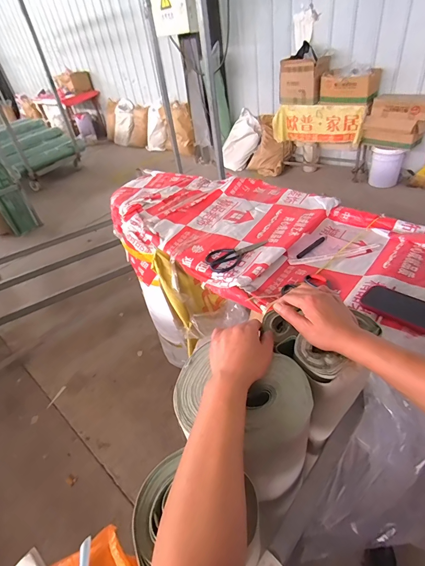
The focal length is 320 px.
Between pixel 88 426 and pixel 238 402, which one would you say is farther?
pixel 88 426

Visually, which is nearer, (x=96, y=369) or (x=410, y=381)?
(x=410, y=381)

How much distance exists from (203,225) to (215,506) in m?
0.903

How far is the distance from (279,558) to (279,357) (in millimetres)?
263

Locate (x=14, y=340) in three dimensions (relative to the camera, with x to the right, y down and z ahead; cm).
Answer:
(-136.9, 39.8, 221.1)

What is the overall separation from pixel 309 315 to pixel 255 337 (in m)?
0.093

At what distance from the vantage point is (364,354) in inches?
16.69

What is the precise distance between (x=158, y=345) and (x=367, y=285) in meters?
1.452

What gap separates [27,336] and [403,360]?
2.369 m

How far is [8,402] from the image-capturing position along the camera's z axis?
6.012ft

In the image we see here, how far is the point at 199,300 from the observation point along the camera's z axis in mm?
1130

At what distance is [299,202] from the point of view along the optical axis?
3.729ft

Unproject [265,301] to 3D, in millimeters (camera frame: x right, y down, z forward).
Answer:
(137, 45, 800)

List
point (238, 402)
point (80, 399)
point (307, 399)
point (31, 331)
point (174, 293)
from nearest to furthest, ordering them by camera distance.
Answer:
point (238, 402), point (307, 399), point (174, 293), point (80, 399), point (31, 331)

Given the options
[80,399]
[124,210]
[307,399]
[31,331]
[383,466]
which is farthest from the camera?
[31,331]

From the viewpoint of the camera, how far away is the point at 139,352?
6.424 ft

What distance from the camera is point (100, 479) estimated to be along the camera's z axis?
57.19 inches

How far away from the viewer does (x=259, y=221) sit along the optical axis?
1.074 metres

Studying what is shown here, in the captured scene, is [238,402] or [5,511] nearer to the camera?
[238,402]

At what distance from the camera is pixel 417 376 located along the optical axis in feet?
1.254

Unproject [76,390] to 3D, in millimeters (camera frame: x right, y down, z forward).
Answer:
(-774, 609, 1806)

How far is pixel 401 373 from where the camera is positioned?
394mm

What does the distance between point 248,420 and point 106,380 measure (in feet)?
5.357
